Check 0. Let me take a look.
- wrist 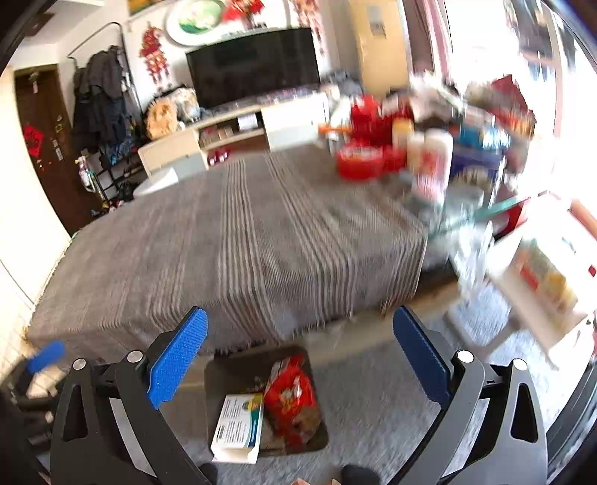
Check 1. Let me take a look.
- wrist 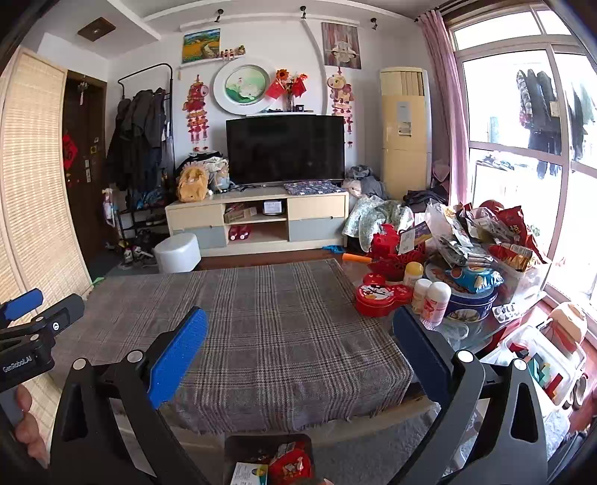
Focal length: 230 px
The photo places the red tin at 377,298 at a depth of 52.7 centimetres.
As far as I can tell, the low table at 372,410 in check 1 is 38.4 centimetres from the camera.
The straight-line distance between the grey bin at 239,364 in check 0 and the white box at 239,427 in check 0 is 12.4 centimetres.
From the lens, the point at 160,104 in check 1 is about 146.9 centimetres away.
